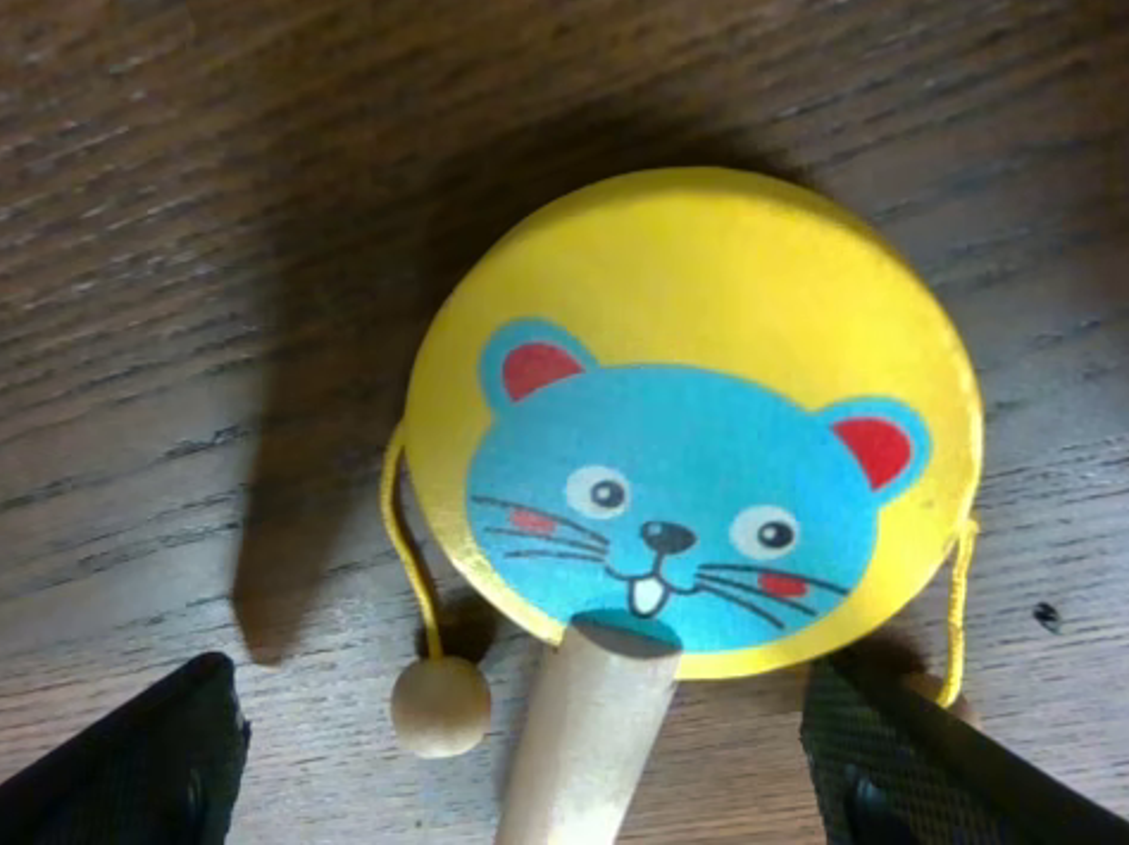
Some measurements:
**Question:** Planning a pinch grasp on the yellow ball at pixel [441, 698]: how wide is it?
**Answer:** That'd be about 1.2 cm.

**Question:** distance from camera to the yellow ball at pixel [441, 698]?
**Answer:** Its depth is about 9.3 cm.

